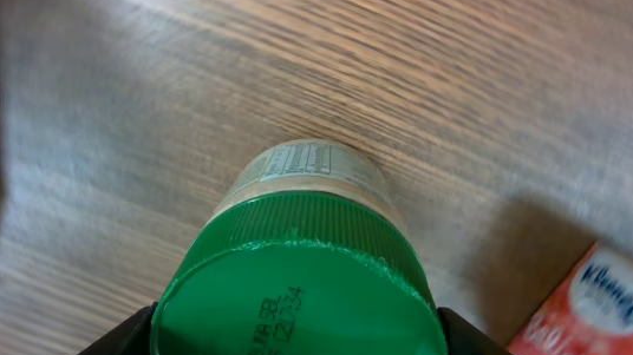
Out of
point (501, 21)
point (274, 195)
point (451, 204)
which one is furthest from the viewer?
point (451, 204)

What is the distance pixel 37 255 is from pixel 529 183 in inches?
8.70

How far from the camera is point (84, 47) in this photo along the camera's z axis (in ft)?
0.47

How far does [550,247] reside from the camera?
0.540ft

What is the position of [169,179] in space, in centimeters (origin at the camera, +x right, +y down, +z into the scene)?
(-6.2, 0.1, 15.9)

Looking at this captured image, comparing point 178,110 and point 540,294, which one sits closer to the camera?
point 178,110

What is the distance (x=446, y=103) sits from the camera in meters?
0.15

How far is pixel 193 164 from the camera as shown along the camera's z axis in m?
0.16

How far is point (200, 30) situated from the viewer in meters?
0.14

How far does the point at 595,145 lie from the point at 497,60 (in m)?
0.05

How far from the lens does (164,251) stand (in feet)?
0.56

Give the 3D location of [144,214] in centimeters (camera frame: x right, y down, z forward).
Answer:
(-7.6, 1.6, 16.5)

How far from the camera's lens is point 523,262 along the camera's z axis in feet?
0.55

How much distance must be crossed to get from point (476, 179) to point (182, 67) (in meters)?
0.12

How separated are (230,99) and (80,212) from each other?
0.09m

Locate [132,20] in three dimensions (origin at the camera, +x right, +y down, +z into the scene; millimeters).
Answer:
(-68, -58, 139)

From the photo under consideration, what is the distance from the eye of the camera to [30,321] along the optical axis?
0.613ft

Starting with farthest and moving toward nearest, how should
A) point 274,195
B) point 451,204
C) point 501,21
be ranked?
point 451,204 > point 501,21 > point 274,195

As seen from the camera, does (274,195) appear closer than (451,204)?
Yes

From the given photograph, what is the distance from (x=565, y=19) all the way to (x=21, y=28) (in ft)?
0.65

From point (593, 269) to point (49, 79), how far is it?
0.750 feet

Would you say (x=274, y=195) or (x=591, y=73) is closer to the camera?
(x=274, y=195)

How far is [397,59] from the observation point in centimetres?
14.1
